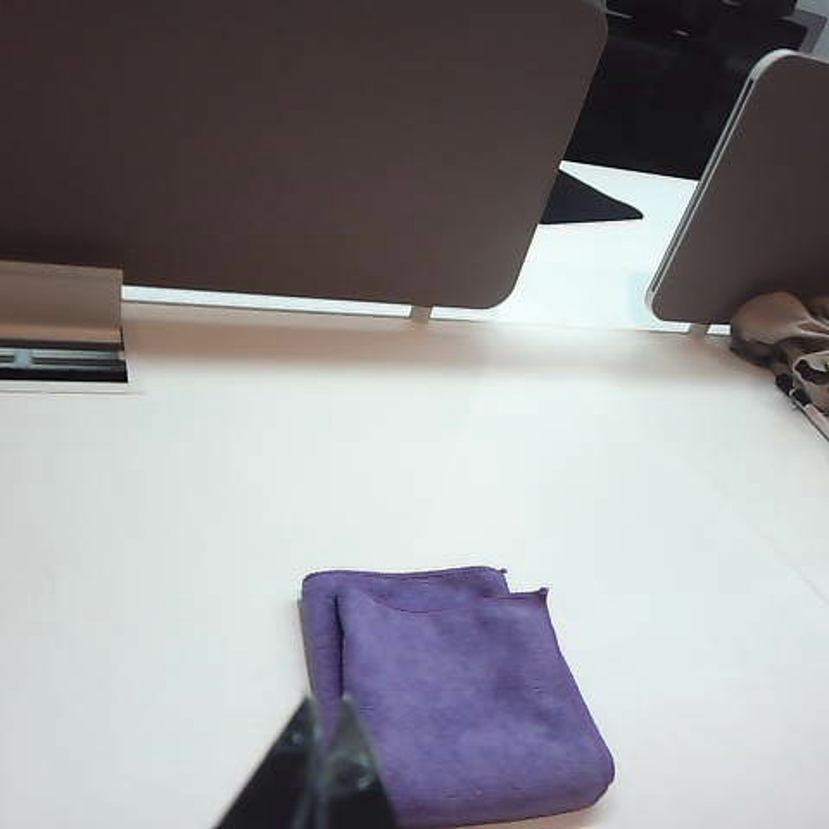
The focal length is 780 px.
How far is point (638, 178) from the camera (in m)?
1.655
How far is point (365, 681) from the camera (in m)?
0.428
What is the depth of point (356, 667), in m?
0.435
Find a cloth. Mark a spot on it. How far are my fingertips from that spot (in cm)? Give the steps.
Where the fingertips would meet: at (325, 730), depth ~ 9.5 cm
Cloth: at (460, 689), depth ~ 45.8 cm
Ahead = object depth - fingertip depth = 45.8 - 9.5 = 36.3 cm
Right of the fingertips ~ 4.3 cm
Down from the fingertips ~ 12.2 cm
Straight-line distance = sqrt(ahead**2 + right**2 + down**2) = sqrt(36.3**2 + 4.3**2 + 12.2**2) = 38.5 cm
